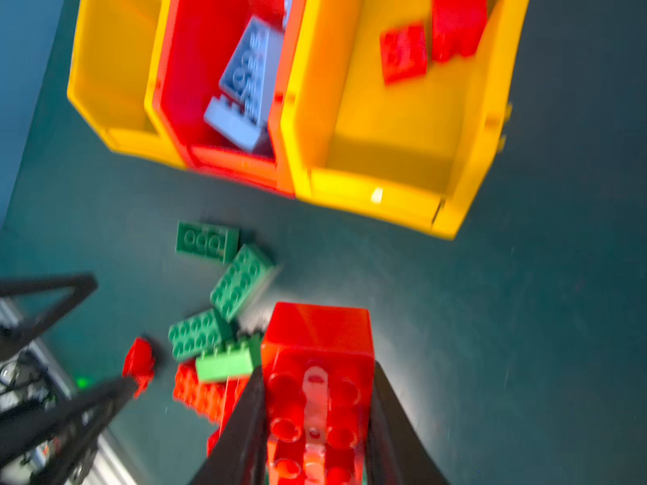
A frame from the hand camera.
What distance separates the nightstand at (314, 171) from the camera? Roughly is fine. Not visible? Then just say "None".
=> None
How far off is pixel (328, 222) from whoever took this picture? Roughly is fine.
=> 10 inches.
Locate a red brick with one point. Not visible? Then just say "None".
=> (318, 336)
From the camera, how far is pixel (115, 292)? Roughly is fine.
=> 13 inches.
